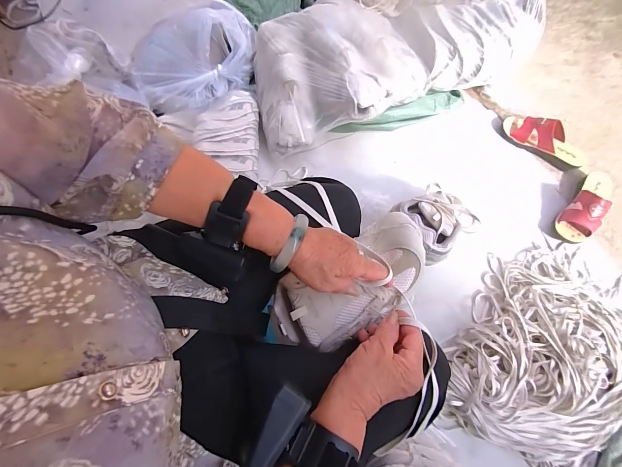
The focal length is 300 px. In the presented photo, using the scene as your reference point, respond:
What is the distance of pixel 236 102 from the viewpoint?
83.4 cm

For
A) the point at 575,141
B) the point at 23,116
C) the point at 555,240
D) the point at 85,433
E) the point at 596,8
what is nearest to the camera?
the point at 85,433

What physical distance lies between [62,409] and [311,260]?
0.663ft

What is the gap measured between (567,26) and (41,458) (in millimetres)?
1591

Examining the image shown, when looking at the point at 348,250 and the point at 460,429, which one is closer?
the point at 348,250

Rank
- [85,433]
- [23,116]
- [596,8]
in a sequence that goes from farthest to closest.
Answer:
[596,8], [23,116], [85,433]

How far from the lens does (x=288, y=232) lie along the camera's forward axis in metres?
0.29

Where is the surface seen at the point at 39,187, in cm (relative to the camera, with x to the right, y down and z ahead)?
(-19.1, -3.2, 21.4)

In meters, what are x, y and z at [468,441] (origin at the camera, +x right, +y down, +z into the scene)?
(0.343, 0.454, 0.663)

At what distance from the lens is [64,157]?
0.699ft

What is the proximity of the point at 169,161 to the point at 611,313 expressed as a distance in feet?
3.12

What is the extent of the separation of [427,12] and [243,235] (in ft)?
3.07

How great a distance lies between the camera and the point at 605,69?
3.231 feet

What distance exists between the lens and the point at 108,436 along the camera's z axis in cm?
15.8

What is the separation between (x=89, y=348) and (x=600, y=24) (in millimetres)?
1658

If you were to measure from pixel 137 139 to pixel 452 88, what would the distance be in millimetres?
964

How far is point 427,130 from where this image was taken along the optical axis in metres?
0.93

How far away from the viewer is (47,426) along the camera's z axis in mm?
144

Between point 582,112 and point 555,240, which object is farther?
point 582,112

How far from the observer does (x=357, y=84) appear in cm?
74.6

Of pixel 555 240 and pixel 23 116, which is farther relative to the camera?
pixel 555 240

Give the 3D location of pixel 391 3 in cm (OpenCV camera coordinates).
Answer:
(23.0, -65.3, 86.4)

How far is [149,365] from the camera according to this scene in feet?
0.63
